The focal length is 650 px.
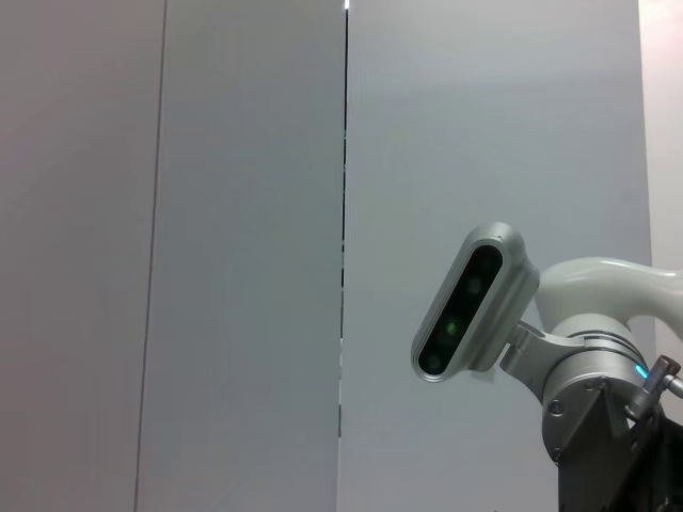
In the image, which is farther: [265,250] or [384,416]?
[384,416]

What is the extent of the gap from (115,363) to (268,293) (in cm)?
25.1

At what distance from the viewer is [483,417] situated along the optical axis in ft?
2.803

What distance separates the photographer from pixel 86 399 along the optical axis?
532 millimetres

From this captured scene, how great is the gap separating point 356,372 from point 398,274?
0.153 metres

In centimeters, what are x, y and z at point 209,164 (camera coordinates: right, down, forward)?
(-13.1, -9.9, 68.5)

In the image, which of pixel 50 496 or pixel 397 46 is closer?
pixel 50 496

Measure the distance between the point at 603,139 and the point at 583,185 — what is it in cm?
6.3

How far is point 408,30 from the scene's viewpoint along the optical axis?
948 millimetres

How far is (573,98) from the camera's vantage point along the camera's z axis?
85.3 centimetres

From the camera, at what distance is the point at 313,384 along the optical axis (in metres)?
0.875

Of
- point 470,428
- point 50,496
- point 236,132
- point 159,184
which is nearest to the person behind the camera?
point 50,496

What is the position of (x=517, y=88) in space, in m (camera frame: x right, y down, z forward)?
(0.246, -0.231, 0.881)

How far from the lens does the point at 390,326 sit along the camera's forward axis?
3.003 ft

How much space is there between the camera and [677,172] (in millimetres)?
940

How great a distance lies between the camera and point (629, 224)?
2.666ft

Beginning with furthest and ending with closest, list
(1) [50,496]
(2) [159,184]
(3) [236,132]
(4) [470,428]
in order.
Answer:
(4) [470,428], (3) [236,132], (2) [159,184], (1) [50,496]

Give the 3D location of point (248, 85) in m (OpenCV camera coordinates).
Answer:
(-0.100, -0.201, 0.756)

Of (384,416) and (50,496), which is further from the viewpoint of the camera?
(384,416)

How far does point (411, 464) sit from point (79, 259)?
0.547m

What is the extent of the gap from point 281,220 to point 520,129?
344 millimetres

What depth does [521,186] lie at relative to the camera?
34.09 inches

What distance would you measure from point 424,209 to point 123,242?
46.5 cm
